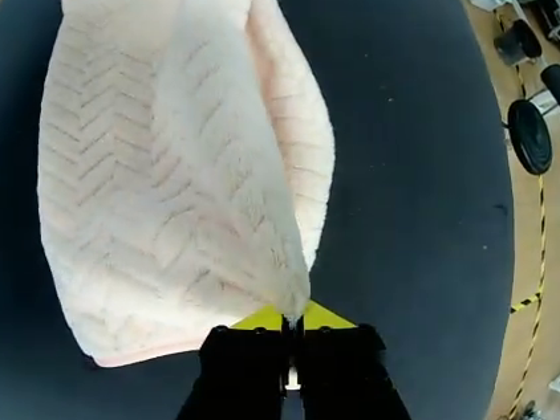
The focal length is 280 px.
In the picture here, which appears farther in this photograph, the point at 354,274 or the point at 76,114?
the point at 354,274

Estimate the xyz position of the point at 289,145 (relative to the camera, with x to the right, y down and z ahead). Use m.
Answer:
(0.005, -0.036, 0.151)

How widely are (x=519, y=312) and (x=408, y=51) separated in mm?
1531

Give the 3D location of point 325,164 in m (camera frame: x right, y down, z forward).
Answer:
(0.027, -0.027, 0.162)

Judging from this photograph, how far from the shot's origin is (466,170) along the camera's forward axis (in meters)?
0.213

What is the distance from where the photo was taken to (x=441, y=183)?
0.685ft

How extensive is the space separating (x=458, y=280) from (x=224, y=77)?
0.239m

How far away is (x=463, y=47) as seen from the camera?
228 mm

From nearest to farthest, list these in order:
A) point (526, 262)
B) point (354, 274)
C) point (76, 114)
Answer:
point (76, 114) → point (354, 274) → point (526, 262)

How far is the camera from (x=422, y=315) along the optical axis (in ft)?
0.650

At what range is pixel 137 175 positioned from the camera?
15.0 cm

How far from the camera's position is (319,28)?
20.9cm

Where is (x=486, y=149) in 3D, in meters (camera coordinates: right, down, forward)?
(0.205, -0.061, 0.219)

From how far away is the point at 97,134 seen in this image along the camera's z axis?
0.479ft

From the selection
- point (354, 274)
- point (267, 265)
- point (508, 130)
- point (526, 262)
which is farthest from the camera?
point (526, 262)

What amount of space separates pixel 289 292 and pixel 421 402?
0.215 metres

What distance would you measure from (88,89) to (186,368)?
211 mm

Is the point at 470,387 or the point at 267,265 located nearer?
the point at 267,265

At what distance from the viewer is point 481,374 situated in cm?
20.2

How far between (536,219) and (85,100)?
1.748 m

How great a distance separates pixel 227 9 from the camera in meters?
0.147

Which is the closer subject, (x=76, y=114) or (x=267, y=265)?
(x=267, y=265)

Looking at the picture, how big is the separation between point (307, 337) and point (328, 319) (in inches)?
0.54
